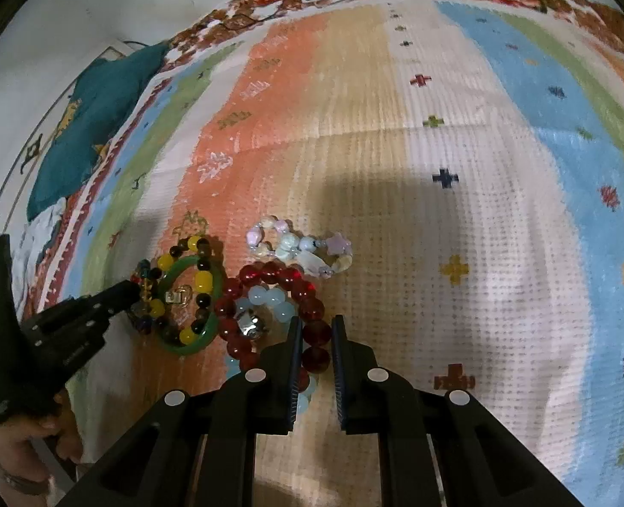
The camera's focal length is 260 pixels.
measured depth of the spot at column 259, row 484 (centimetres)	10.5
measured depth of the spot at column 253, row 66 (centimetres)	31.5
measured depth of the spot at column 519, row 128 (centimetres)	13.4
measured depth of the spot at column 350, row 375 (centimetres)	7.6
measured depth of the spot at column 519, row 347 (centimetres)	9.1
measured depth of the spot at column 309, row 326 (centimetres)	12.0
